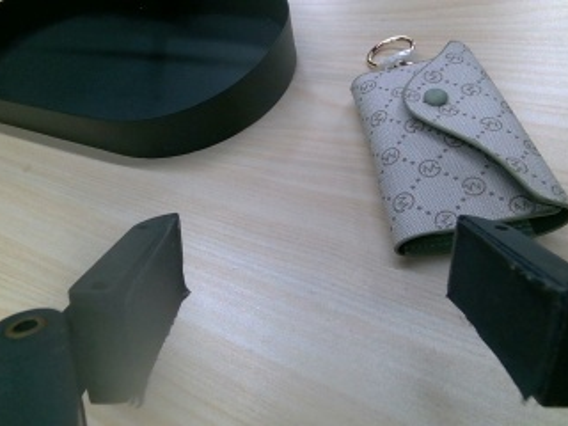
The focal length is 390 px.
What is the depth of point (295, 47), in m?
0.247
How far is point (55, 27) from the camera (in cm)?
35.2
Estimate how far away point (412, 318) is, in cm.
14.6
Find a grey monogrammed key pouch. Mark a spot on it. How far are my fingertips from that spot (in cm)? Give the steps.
Where the fingertips would meet: at (312, 235), depth ~ 11.2 cm
Grey monogrammed key pouch: at (460, 164), depth ~ 15.5 cm
Ahead = object depth - fingertip depth = 15.5 - 11.2 = 4.3 cm
Right of the fingertips ~ 6.3 cm
Down from the fingertips ~ -2.6 cm
Straight-line distance = sqrt(ahead**2 + right**2 + down**2) = sqrt(4.3**2 + 6.3**2 + (-2.6)**2) = 8.1 cm
